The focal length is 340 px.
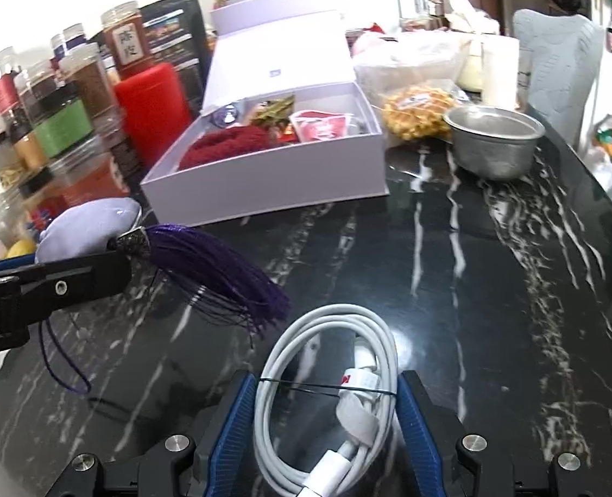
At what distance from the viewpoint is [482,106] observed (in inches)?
11.57

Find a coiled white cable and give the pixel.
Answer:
(333, 402)

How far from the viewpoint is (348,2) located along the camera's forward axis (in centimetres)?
68.7

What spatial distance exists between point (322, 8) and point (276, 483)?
2.143 ft

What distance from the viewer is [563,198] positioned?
243mm

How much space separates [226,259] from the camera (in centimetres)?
13.7

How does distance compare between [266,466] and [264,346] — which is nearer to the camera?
[266,466]

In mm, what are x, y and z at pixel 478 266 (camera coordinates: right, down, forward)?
(115, 10, 202)

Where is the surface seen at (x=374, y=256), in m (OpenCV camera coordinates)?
(0.047, 0.005, 0.229)

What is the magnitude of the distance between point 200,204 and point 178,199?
21 millimetres

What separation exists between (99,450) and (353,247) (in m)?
0.222

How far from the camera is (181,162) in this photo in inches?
13.25

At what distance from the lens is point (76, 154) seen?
1.008ft

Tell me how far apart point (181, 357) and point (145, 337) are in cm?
4.1

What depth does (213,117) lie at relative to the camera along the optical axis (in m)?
0.415

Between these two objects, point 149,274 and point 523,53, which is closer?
point 149,274

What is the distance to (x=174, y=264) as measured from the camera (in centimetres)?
13.2

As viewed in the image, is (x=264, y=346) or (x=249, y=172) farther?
(x=249, y=172)
